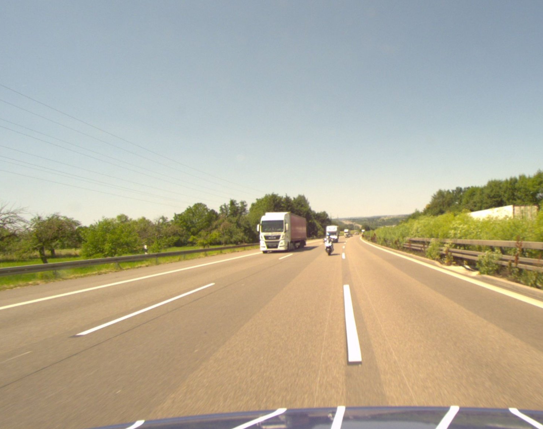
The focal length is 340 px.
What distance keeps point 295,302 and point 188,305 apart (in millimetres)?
2744

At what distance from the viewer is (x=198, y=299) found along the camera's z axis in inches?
379

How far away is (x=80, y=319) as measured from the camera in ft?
27.3

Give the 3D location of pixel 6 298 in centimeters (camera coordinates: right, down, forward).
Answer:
(-828, 278, 1274)

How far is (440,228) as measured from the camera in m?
15.9

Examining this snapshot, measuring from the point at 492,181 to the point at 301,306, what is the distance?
74.7 meters

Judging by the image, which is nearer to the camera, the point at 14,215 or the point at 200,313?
the point at 200,313

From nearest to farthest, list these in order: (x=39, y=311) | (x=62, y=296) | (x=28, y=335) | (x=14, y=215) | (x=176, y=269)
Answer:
(x=28, y=335) < (x=39, y=311) < (x=62, y=296) < (x=176, y=269) < (x=14, y=215)

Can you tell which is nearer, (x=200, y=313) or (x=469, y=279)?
(x=200, y=313)

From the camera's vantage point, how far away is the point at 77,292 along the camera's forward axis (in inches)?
511

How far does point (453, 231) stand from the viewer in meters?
13.9

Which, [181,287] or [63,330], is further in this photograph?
[181,287]

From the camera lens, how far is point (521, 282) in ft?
25.1

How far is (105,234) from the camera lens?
4830 centimetres

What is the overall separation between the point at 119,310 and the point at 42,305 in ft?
10.3

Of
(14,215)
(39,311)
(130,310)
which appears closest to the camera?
(130,310)

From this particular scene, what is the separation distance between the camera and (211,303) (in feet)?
29.4

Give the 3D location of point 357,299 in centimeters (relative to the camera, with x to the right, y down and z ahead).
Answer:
(219, 213, 799)

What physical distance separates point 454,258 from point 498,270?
392 centimetres

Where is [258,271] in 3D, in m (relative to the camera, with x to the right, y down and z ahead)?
(-0.47, 2.76, 16.50)

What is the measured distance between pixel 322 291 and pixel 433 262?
8481 millimetres

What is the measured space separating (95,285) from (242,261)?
1040 centimetres

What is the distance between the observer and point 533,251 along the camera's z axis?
746 cm
